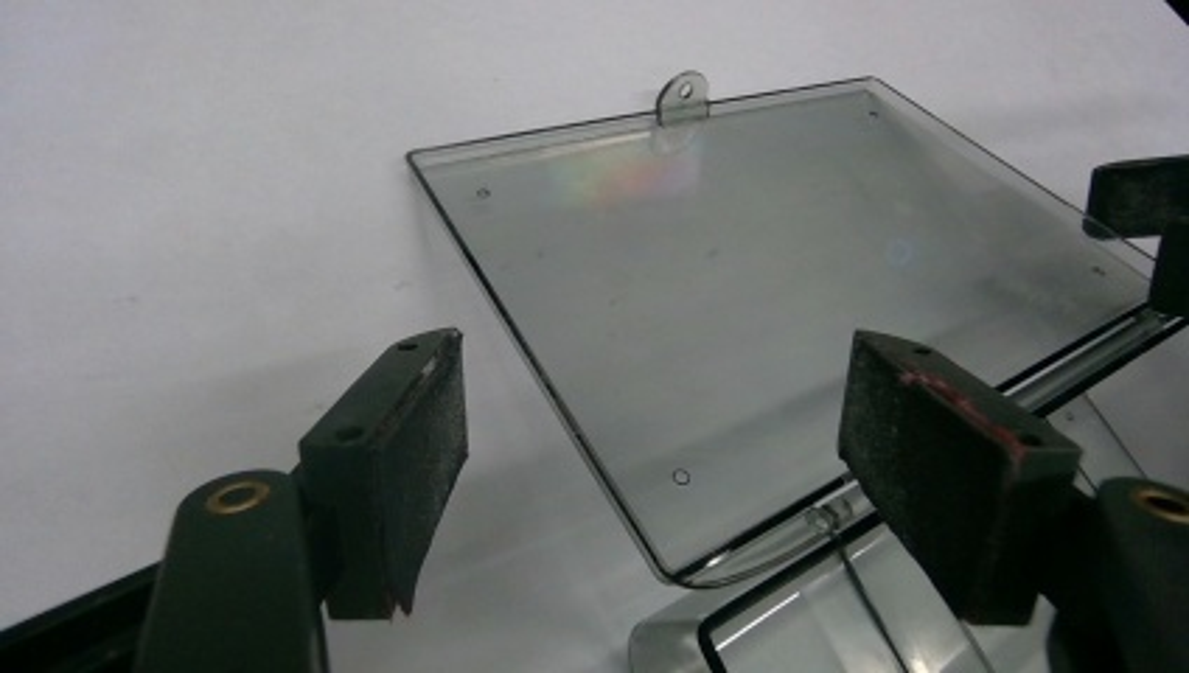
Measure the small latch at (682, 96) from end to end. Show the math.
True span ≈ 1.5 cm
Endpoints: (682, 74), (682, 121)
Span in the image = 121 - 74 = 47 px
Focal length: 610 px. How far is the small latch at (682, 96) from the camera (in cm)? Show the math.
Distance from the camera = focal length * true span / span in the image = 610 * 1.5 / 47 = 19.5 cm
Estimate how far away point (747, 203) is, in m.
0.19
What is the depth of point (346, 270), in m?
0.14
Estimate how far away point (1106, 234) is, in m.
0.20
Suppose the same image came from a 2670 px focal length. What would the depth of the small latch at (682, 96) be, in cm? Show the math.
Distance from the camera = focal length * true span / span in the image = 2670 * 1.5 / 47 = 85.2 cm
